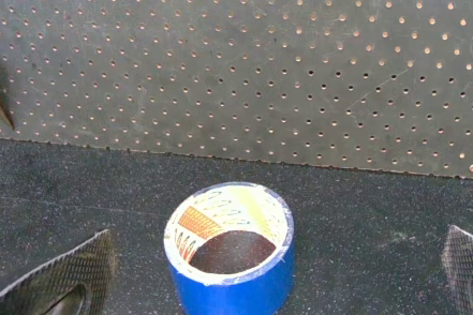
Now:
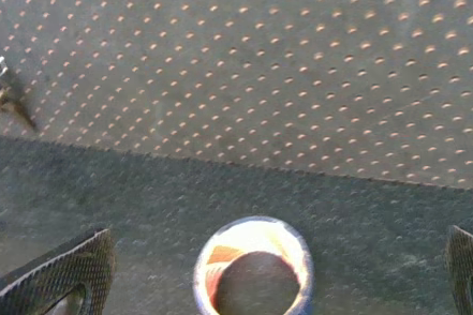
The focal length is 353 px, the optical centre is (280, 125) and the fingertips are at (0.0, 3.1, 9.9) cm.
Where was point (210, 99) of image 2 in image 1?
[194, 82]
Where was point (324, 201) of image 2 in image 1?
[307, 188]
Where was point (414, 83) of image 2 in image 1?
[390, 56]
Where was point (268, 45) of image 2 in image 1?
[251, 22]
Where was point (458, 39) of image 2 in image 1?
[426, 9]
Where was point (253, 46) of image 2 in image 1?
[237, 24]
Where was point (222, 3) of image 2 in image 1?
out of view
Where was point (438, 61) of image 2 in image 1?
[410, 33]
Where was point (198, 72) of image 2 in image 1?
[184, 53]
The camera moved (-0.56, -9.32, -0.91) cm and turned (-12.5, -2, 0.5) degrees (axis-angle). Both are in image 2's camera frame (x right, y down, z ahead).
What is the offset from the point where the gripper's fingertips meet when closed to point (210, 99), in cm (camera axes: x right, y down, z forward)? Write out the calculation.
In image 1: (194, 82)
Lens distortion: small
Corrected for the turn = (194, 82) rotated by (12.5, 2, -0.5) degrees = (202, 2)
Parallax in y = 2 - 99 = -97 px
Pixels from centre = 2 - 125 = -123 px
Depth = (focal length * move down - pixels from centre * move ahead) / parallax = (353 * (-9.32) - (-123) * (-0.91)) / (-97) = (-3289.96 - 111.93) / (-97) = -3401.89 / (-97) = 35.1 cm
Right of the camera = (x - centre x) * depth / focal length = (210 - 280) * 35.1 / 353 = -7.0 cm
Down from the camera = (y - centre y) * depth / focal length = (99 - 125) * 35.1 / 353 = -2.6 cm
Offset = (right, down, depth) - fingertips = (-7.0, -2.6, 35.1) - (0.0, 3.1, 9.9) = (-7.0, -5.7, 25.2) cm
Is that point where the fingertips would close? no
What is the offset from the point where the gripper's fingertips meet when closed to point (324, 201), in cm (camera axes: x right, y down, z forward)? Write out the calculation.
In image 1: (307, 188)
Lens distortion: small
Corrected for the turn = (307, 188) rotated by (12.5, 2, -0.5) degrees = (319, 110)
Parallax in y = 110 - 201 = -91 px
Pixels from centre = 110 - 125 = -15 px
Depth = (focal length * move down - pixels from centre * move ahead) / parallax = (353 * (-9.32) - (-15) * (-0.91)) / (-91) = (-3289.96 - 13.65) / (-91) = -3303.61 / (-91) = 36.3 cm
Right of the camera = (x - centre x) * depth / focal length = (324 - 280) * 36.3 / 353 = 4.5 cm
Down from the camera = (y - centre y) * depth / focal length = (201 - 125) * 36.3 / 353 = 7.8 cm
Offset = (right, down, depth) - fingertips = (4.5, 7.8, 36.3) - (0.0, 3.1, 9.9) = (4.5, 4.7, 26.4) cm
Is that point where the fingertips would close? no
